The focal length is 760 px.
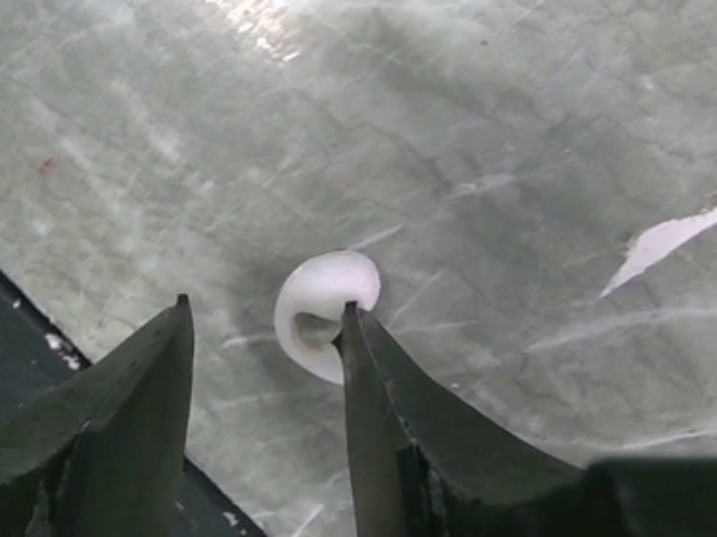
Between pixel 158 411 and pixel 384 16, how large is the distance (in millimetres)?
81

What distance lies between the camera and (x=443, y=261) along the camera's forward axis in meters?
0.156

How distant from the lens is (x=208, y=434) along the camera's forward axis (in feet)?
0.593

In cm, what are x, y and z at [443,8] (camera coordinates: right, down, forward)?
(1.5, -4.7, 13.7)

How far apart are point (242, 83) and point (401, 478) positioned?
0.098 meters

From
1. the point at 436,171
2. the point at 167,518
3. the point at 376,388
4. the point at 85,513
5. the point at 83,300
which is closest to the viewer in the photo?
the point at 85,513

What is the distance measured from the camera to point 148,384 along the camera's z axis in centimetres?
10.4

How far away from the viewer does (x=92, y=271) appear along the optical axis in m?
0.168

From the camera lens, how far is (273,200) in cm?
15.6

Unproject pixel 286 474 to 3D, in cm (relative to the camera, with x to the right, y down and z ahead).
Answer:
(-1.8, 4.9, 18.2)

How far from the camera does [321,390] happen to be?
172 mm

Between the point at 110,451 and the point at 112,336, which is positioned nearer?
the point at 110,451

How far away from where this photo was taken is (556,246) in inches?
5.98

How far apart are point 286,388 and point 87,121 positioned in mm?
74

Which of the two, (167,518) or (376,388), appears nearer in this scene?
(376,388)

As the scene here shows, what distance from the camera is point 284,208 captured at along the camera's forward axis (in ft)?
0.512

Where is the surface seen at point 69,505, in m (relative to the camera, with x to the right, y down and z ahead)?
(-0.027, 0.022, 0.070)

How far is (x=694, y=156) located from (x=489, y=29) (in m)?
0.044

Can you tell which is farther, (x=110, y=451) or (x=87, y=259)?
(x=87, y=259)

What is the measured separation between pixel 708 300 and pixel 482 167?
5.1 centimetres

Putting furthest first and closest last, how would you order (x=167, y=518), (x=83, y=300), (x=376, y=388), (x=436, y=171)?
(x=83, y=300) > (x=436, y=171) > (x=167, y=518) > (x=376, y=388)

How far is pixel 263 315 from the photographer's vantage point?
167 millimetres

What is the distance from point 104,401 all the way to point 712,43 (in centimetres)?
11.6
